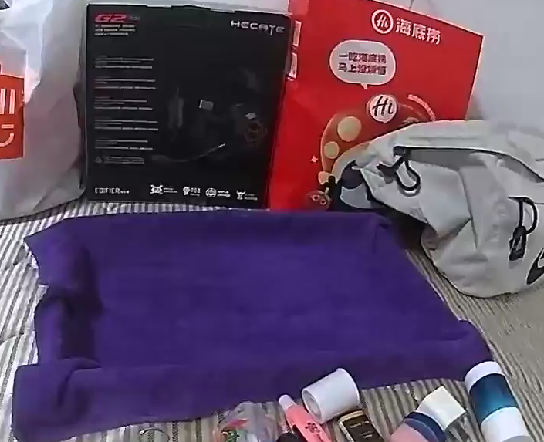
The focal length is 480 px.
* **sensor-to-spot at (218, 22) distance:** 18 in
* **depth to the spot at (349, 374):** 13 in
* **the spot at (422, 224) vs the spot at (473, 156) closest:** The spot at (473, 156)
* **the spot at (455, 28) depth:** 20 in
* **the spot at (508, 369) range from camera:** 16 in
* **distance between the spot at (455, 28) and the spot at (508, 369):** 15 in
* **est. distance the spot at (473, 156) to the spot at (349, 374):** 10 in
